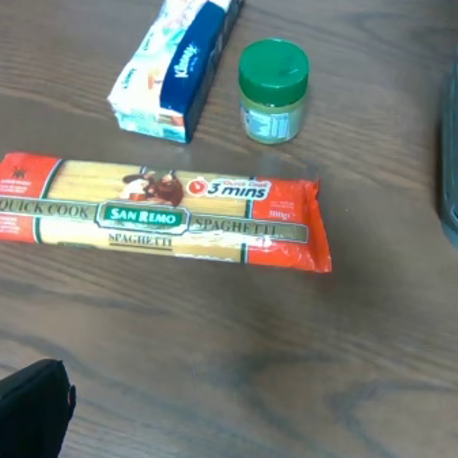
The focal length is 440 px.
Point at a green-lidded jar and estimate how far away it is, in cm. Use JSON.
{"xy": [273, 61], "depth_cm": 40.6}
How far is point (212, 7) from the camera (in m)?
0.479
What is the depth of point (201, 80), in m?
0.451
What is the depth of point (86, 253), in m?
0.394
